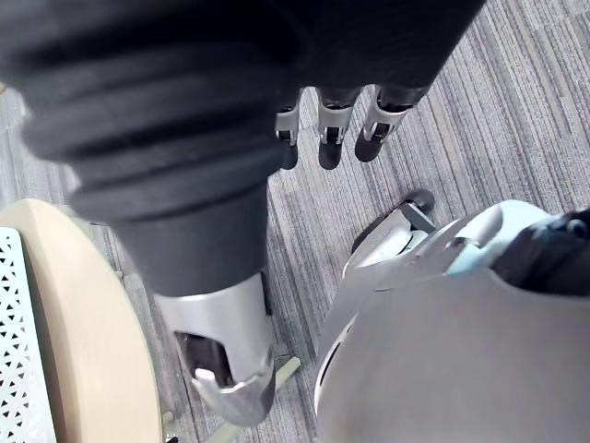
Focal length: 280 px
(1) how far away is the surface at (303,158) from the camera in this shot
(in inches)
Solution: 24.7 inches
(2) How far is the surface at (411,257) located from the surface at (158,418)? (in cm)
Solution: 25.6 centimetres
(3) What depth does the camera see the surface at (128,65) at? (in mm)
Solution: 42 millimetres
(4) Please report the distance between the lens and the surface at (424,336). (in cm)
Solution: 10.4 centimetres
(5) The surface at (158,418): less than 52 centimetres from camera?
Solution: yes
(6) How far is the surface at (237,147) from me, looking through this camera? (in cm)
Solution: 5.2 centimetres
